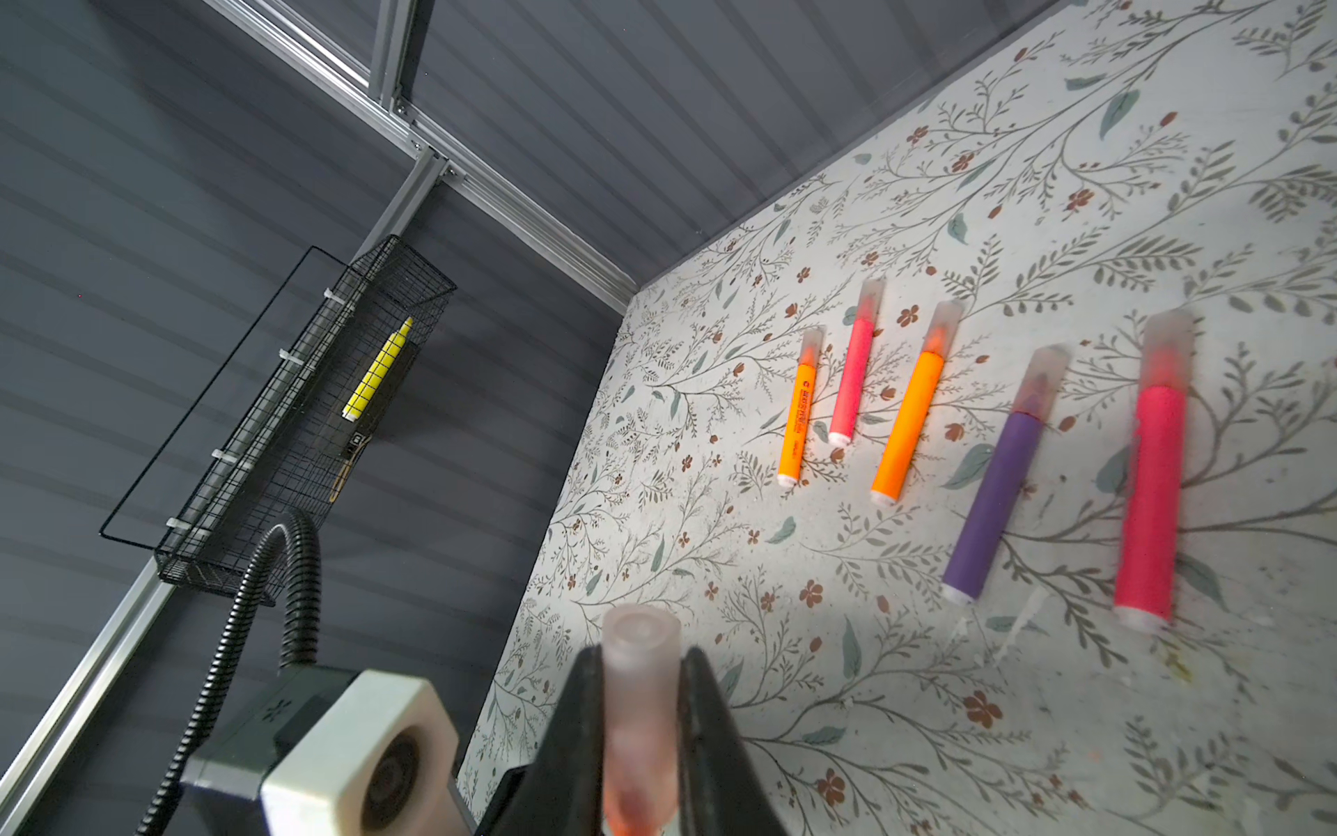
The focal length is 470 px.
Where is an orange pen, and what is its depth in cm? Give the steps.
Position in the image: (893, 468)
Edge pixels: (881, 504), (951, 302)
Span in pixels = sqrt((951 - 881)^2 + (504 - 302)^2) = 214 px
True span: about 13.8 cm
Depth = focal length * true span / span in pixels = 470 * 13.8 / 214 = 30.3 cm
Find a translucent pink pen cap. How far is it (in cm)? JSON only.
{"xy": [1167, 335], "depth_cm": 21.8}
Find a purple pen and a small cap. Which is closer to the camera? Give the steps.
Purple pen: pixel (972, 559), depth: about 23.3 cm
Small cap: pixel (949, 311), depth: about 31.4 cm
Depths: 23.3 < 31.4
Closer to the camera: purple pen
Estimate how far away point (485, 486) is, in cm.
69.8
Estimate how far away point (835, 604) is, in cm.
29.1
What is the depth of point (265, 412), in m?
0.550
